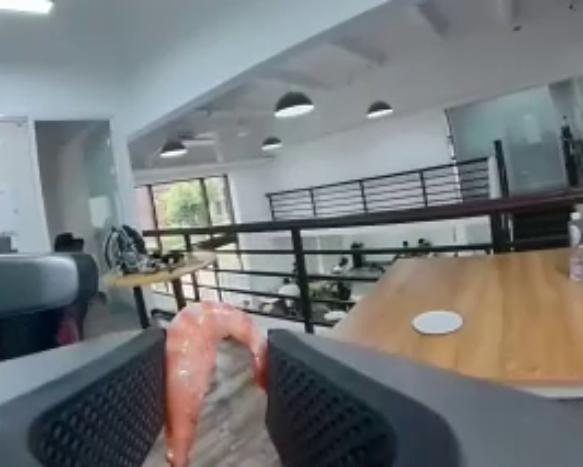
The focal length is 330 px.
Question: Which one is deeper in the image, point (x=224, y=185) or the small white plate at (x=439, y=325)?
(1) point (x=224, y=185)
(2) the small white plate at (x=439, y=325)
Answer: 1

Question: Which of point (x=211, y=218) or point (x=93, y=161) is the shorter distance from the camera?
(1) point (x=211, y=218)
(2) point (x=93, y=161)
Answer: 2

Question: How far does the camera sit from point (x=283, y=75)?
(1) 314 centimeters
(2) 541 centimeters
Answer: 2

Question: Taking 430 centimeters as the threshold, is point (x=215, y=198) beyond it from the camera?
(1) Yes
(2) No
Answer: 1

Question: So how far is the small white plate at (x=439, y=325) from point (x=303, y=255)?
(1) 15 centimeters
(2) 31 centimeters
(3) 129 centimeters
(4) 63 centimeters
Answer: 3

Question: What's the camera's distance to point (x=303, y=255)?
(1) 225 centimeters
(2) 364 centimeters
Answer: 1

Question: I want to know how far point (x=489, y=323) is from the camera.
(1) 96 centimeters
(2) 406 centimeters
(3) 198 centimeters
(4) 832 centimeters
Answer: 1

Question: Can you estimate how far point (x=211, y=218) is from point (x=489, y=323)?
(1) 722 centimeters
(2) 468 centimeters
Answer: 1

